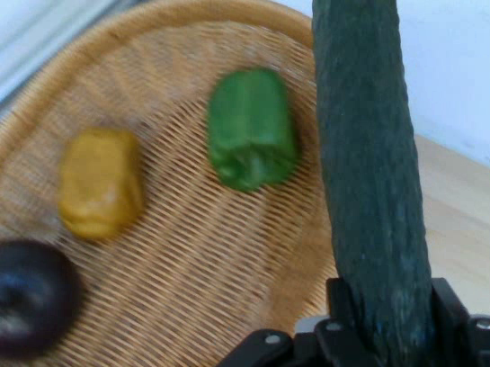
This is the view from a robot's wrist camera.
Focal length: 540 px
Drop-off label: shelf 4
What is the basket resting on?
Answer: It appears to be on a pale, wood-look surface.
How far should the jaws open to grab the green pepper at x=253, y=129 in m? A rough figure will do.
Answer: Around 0.06 metres.
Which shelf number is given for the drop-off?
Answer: Shelf 4.
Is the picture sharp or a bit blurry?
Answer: A bit blurry.
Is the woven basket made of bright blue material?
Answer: No, it's tan or light brown.
